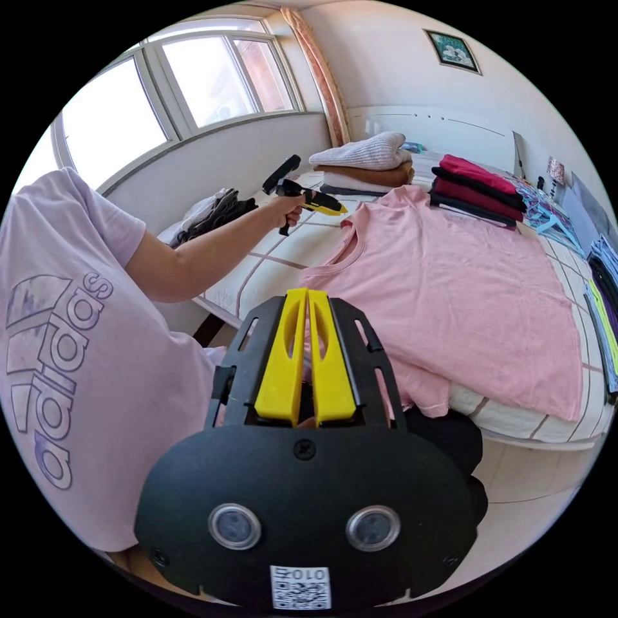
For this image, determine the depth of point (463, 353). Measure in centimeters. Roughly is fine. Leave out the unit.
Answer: 23
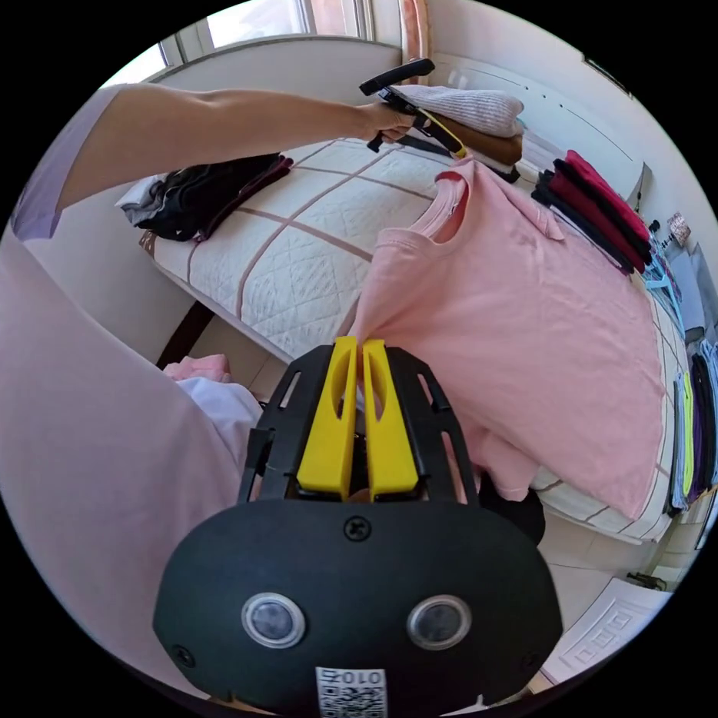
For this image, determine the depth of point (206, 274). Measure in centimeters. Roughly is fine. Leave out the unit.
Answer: 36
